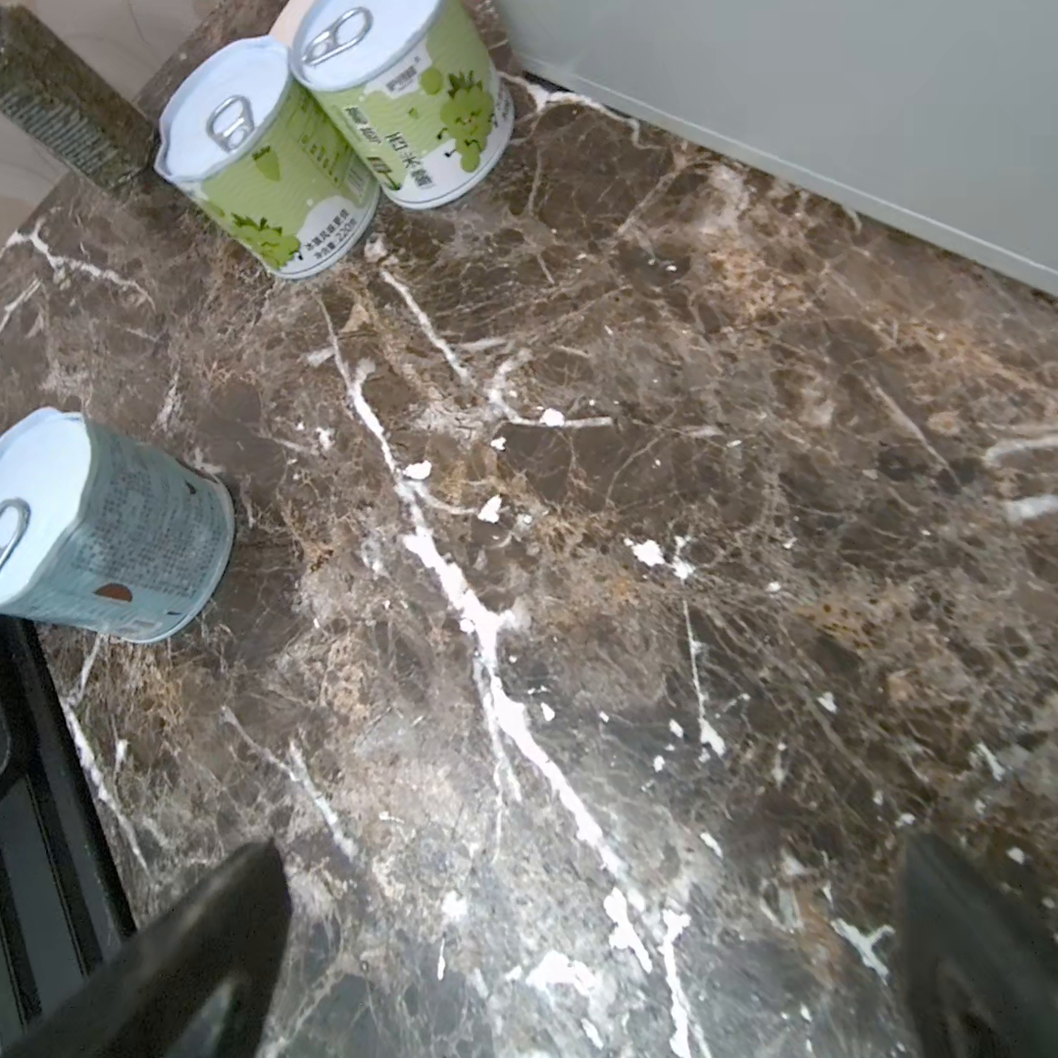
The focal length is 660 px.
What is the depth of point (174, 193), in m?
0.40
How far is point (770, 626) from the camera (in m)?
0.20
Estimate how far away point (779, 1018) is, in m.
0.16
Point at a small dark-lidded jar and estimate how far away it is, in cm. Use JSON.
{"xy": [18, 65], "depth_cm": 35.6}
